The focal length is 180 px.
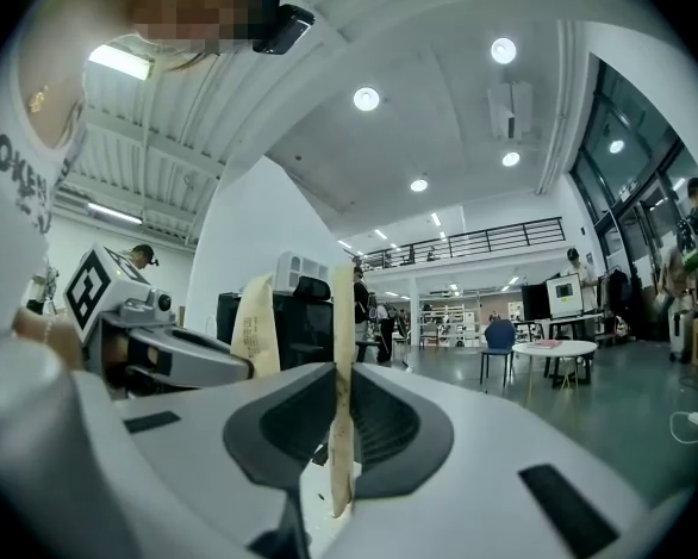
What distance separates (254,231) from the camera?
2.395m

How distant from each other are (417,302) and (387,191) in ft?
13.929

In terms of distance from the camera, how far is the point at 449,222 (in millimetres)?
6885

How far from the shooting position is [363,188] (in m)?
6.352

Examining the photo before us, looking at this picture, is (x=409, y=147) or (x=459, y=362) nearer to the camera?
(x=459, y=362)

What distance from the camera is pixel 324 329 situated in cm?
149.3

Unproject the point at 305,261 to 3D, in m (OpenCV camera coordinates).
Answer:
(-0.743, -0.306, 3.011)

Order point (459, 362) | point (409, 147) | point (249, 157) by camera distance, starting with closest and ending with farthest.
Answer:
point (249, 157), point (459, 362), point (409, 147)

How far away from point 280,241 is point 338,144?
3.836 m

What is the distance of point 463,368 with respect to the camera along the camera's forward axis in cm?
260.9

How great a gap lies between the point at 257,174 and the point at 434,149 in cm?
503.9

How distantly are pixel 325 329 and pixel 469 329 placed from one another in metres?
5.477

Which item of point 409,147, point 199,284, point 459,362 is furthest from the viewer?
point 409,147

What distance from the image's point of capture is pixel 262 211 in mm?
2559

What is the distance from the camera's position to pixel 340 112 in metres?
3.615

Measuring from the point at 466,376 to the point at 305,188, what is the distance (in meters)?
7.285

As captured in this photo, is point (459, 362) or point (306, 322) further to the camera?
point (459, 362)

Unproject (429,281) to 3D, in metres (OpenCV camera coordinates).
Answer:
(2.876, 0.088, 6.130)

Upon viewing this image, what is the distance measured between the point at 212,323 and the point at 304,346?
2.210 feet

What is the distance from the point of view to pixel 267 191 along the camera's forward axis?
2674mm

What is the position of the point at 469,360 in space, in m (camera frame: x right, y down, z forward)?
(2.472, 1.661, 3.111)

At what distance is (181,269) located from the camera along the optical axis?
350.4cm

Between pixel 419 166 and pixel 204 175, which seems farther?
pixel 419 166
